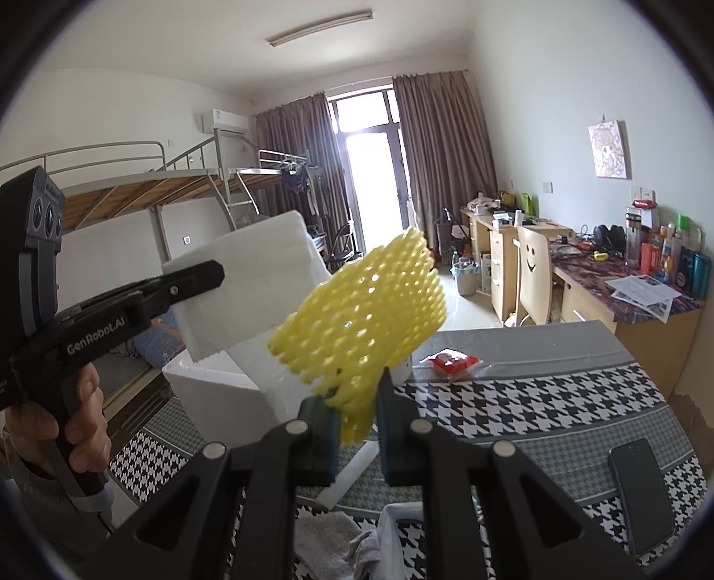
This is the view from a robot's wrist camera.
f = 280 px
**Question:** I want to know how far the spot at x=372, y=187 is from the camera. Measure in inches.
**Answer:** The camera is 145.7 in from the spot at x=372, y=187.

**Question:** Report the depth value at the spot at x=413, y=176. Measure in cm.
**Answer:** Close to 336.8 cm.

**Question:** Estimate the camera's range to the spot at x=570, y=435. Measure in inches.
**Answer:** Approximately 9.6 in.

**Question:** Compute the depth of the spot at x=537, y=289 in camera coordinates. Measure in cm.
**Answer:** 98.4 cm.

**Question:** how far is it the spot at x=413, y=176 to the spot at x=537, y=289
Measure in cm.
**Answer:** Roughly 290.0 cm in a straight line.

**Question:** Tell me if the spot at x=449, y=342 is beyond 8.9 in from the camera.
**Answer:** Yep

